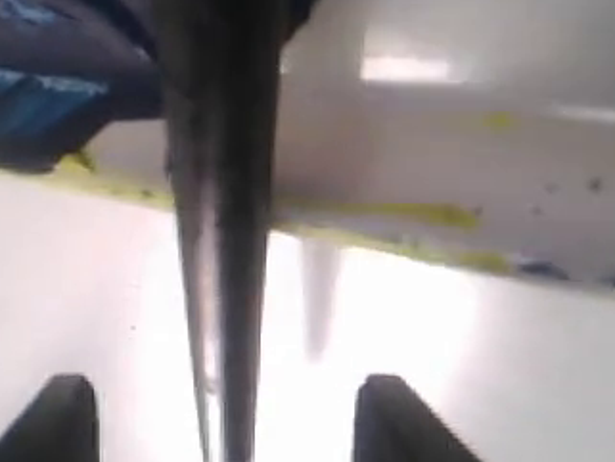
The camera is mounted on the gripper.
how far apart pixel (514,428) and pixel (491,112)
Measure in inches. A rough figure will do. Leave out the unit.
3

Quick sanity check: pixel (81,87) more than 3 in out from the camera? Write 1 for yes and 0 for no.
1

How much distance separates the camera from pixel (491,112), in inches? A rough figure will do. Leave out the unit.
4

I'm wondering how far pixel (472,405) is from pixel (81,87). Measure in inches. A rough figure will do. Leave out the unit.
3

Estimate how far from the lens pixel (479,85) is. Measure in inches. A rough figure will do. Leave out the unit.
4

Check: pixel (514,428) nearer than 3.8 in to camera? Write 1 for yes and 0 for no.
0

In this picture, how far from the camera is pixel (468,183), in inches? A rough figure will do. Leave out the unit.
4

